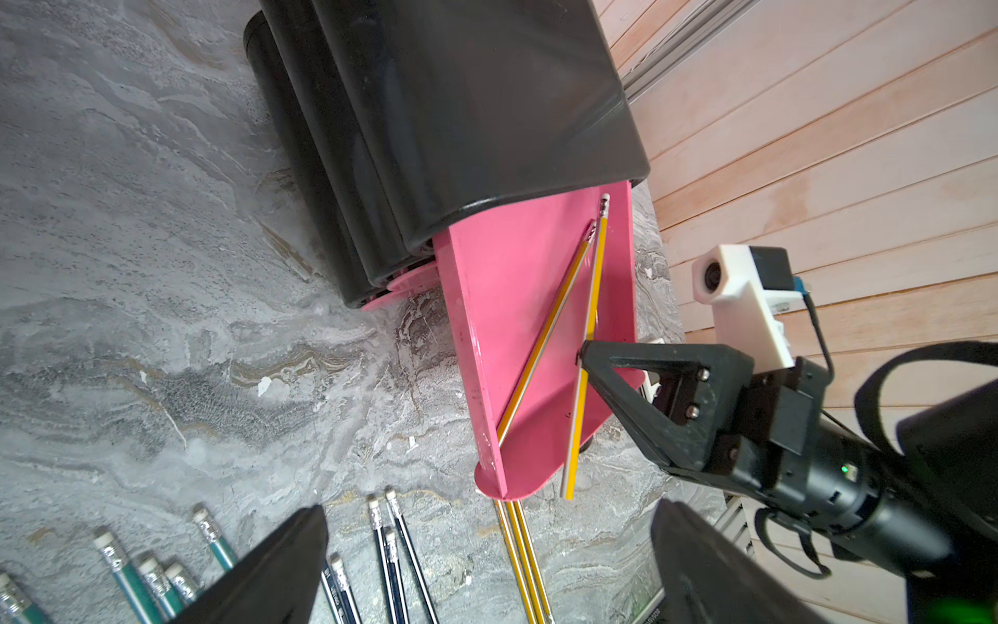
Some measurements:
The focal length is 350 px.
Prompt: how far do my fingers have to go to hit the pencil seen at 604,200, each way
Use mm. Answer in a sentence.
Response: 87 millimeters right, 43 millimeters up and 211 millimeters forward to get there.

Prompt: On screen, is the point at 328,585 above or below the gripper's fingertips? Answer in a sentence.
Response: In the picture, the point at 328,585 is below the gripper's fingertips.

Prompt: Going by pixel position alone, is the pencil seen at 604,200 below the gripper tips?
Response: No.

